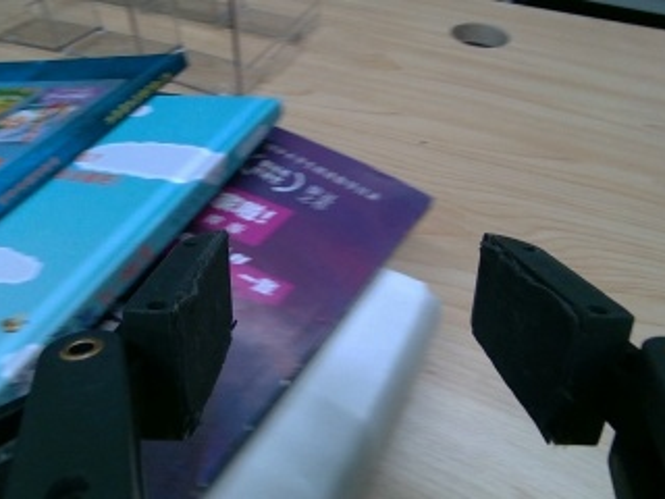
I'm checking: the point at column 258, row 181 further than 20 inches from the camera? No
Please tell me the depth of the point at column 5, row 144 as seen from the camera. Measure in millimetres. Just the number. 185
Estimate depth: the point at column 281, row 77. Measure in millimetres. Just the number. 336
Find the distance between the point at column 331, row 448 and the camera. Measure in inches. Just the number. 5.0
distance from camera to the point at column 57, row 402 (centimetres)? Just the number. 5.5
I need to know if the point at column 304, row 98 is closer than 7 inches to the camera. No
